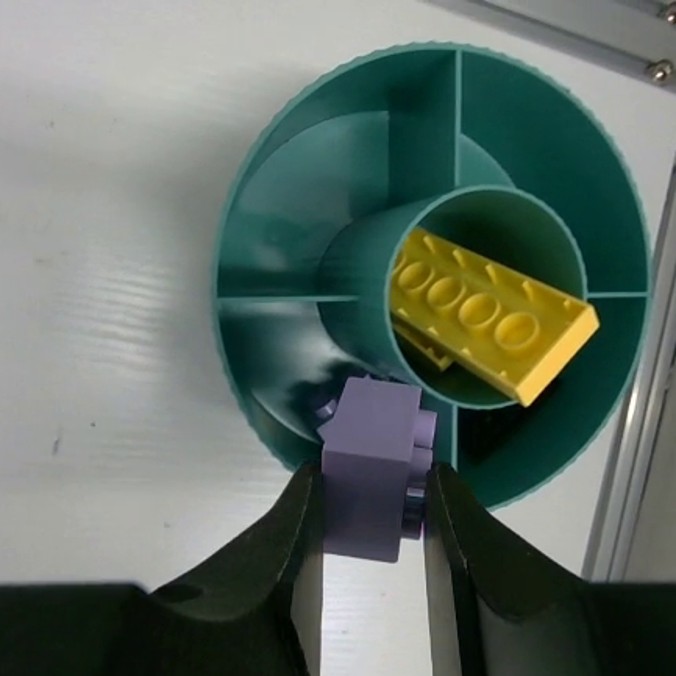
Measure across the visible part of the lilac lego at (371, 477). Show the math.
Physical size: about 4.1 cm
Opposite edges: (361, 558), (383, 381)
Size in the image = sqrt((383 - 361)^2 + (558 - 381)^2) = 178 px
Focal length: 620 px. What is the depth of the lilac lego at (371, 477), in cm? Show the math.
Depth = focal length * physical size / size in the image = 620 * 4.1 / 178 = 14.3 cm
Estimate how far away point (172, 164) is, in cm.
24.6
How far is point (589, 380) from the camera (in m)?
0.23
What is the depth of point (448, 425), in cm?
20.1
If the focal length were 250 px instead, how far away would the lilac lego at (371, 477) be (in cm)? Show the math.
Depth = focal length * physical size / size in the image = 250 * 4.1 / 178 = 5.8 cm
